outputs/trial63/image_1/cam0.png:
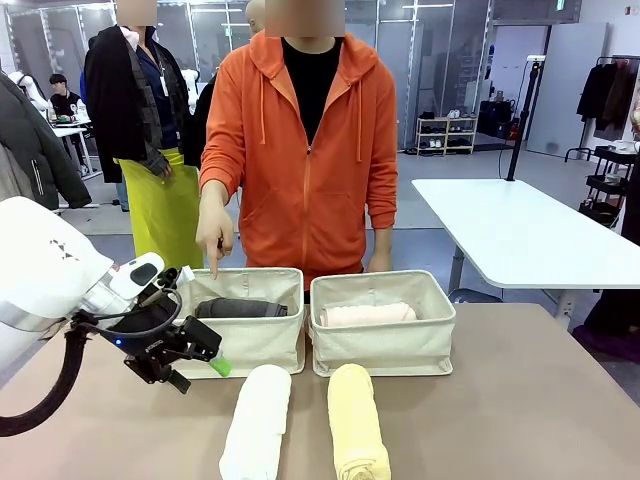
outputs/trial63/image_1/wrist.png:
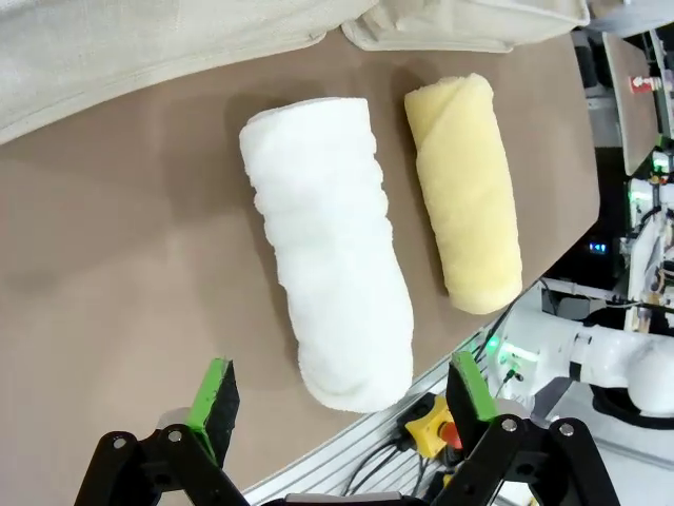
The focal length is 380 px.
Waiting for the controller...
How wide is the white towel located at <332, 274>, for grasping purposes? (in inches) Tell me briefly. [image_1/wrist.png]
The physical width of the white towel located at <332, 274> comes out to 3.0 in.
